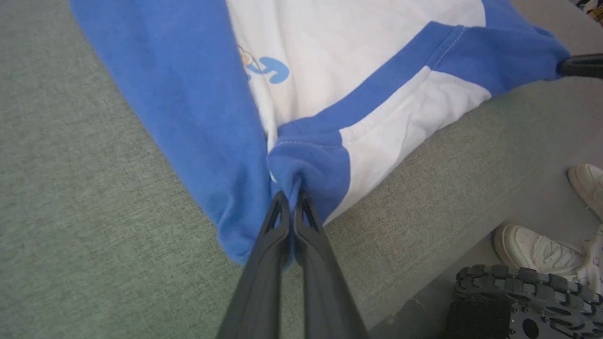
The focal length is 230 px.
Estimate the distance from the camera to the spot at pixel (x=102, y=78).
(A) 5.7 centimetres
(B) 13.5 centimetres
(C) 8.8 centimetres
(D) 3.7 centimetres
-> (B)
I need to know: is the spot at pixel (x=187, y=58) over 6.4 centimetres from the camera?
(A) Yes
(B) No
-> (A)
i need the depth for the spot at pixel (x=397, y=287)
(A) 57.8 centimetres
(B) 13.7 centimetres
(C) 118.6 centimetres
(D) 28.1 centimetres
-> (B)
